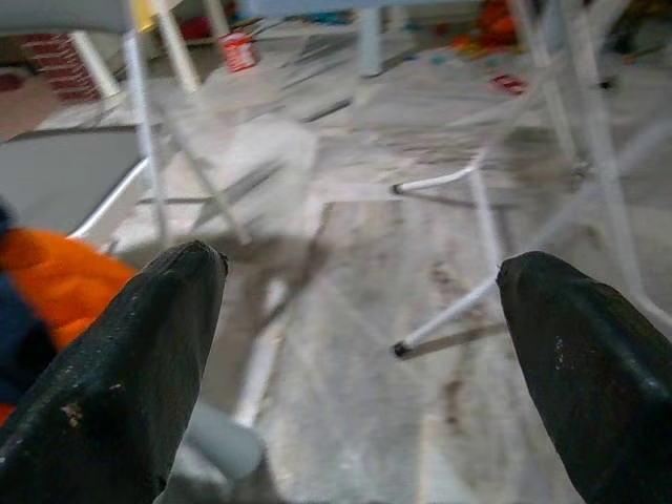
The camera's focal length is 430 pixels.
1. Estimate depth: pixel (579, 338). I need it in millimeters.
Looks like 71 mm.
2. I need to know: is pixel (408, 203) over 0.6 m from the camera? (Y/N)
Y
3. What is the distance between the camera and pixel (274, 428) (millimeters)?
That's 774 mm.
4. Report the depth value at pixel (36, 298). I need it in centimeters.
Roughly 26 cm from the viewpoint.
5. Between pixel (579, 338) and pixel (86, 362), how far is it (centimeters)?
The distance is about 8 cm.
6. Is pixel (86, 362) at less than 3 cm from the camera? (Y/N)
N
